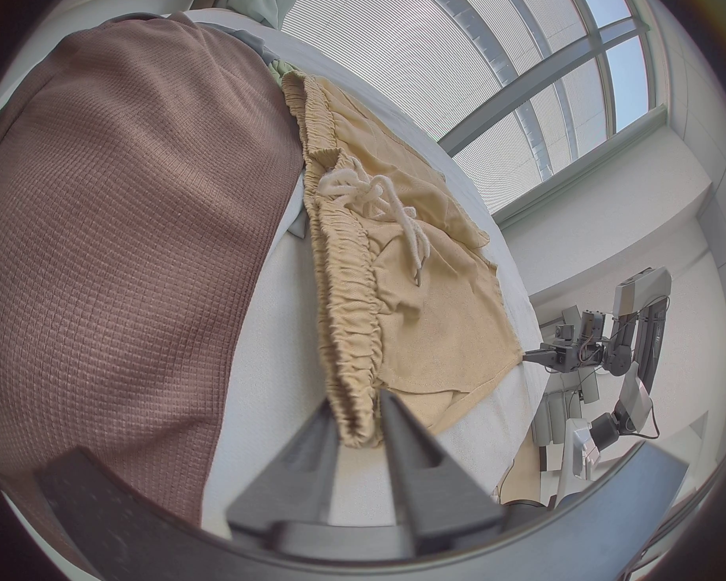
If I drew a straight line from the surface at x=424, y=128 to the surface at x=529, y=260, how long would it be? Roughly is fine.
60 inches

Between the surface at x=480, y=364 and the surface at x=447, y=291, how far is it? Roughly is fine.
4 inches

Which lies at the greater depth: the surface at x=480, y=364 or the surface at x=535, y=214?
the surface at x=535, y=214

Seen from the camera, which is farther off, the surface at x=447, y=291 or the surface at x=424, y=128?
the surface at x=424, y=128

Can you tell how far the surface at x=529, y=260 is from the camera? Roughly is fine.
64 inches

